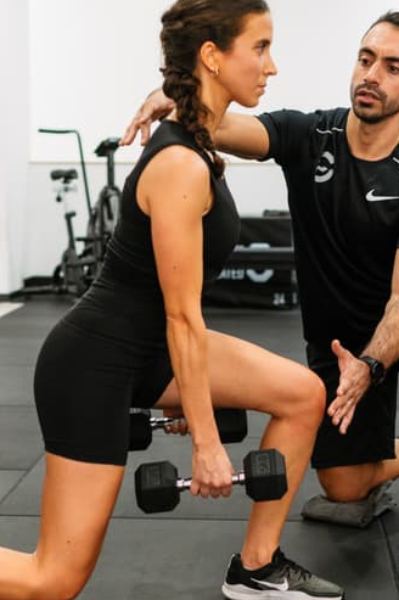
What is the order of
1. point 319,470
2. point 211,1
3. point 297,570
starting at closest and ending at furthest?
point 211,1 < point 297,570 < point 319,470

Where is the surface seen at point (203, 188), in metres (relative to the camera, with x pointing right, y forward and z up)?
(0.01, 1.58, 0.18)

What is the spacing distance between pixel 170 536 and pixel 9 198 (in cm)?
479

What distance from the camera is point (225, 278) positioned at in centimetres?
675

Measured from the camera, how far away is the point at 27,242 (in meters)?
7.37

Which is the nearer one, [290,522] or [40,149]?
[290,522]

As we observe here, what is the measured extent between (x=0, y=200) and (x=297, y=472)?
17.1 ft

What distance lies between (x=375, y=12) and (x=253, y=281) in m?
2.87

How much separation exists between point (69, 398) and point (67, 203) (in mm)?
5505

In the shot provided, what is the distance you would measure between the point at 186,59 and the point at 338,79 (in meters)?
6.80

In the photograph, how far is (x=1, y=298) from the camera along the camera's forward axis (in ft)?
22.7

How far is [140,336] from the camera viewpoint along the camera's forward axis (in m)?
1.72

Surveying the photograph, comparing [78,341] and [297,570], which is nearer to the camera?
[78,341]

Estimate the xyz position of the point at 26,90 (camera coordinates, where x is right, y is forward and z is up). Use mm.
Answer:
(-1256, 7207, 1516)

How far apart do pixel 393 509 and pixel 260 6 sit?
4.74 feet

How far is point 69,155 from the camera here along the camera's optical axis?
824cm

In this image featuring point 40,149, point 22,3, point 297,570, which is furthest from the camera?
point 40,149

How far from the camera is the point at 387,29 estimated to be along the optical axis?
7.53 ft

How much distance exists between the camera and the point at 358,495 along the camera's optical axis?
2.47 meters

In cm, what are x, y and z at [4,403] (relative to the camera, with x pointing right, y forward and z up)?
(-76, 385, -40)

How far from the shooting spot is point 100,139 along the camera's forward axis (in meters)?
8.24

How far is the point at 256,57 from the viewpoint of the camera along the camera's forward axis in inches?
65.9

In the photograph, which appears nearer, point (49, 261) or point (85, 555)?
point (85, 555)
